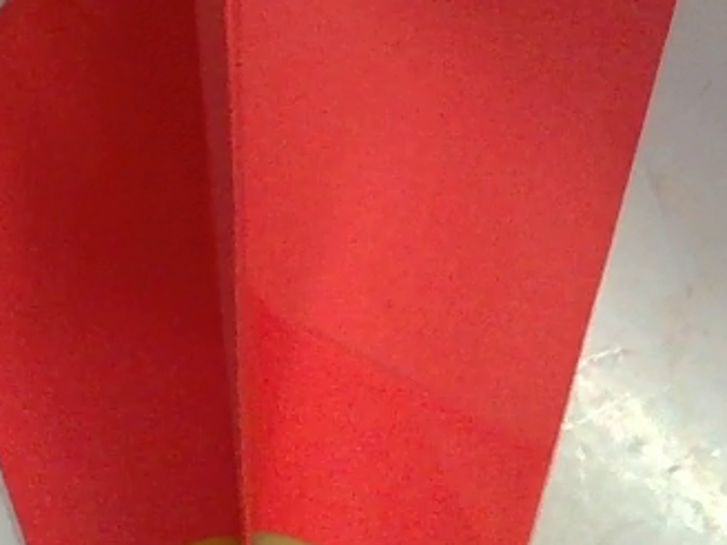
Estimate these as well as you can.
Query: Quick one: depth of point (251, 40)? Give it in inches.
Result: About 5.2 inches.
Query: Checking: how far is the red paper located at (397, 140) from my camera right now? Give it in inches.
Result: About 5.2 inches.
Query: Can you tell me whether point (377, 32) or point (160, 530) is closer to the camera?
Result: Point (160, 530).
Query: Compute the depth of point (677, 302) in camera coordinates. Give it in inches.
Result: About 5.4 inches.
Query: If I'm looking through this camera, how far away is point (218, 357)? Give it in inches.
Result: About 4.5 inches.
Query: In the actual world, point (218, 357) is how far from the red paper located at (397, 140)? Give it in inches.
Result: About 1.7 inches.
Query: What's the straight distance from point (373, 165) over to point (160, 530)? Give it in inches.
Result: About 2.3 inches.
Query: Point (377, 32) to point (677, 302), how far? Give it in inches.
Result: About 2.4 inches.
